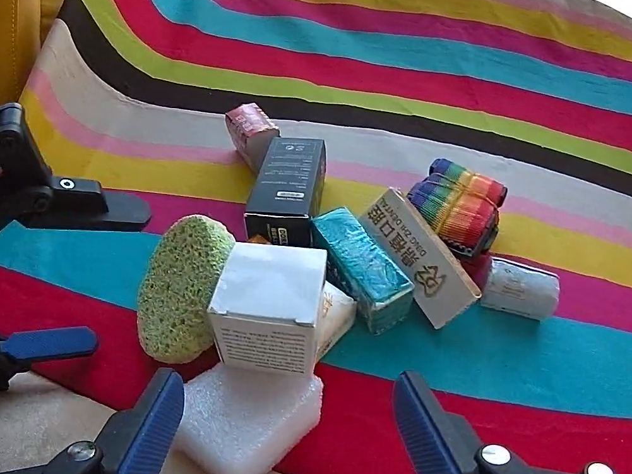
farther target (the white foam block at pixel 242,421, the teal foil pack) = the teal foil pack
length estimate for the teal foil pack = 3in
lens-to-black carton distance = 9in
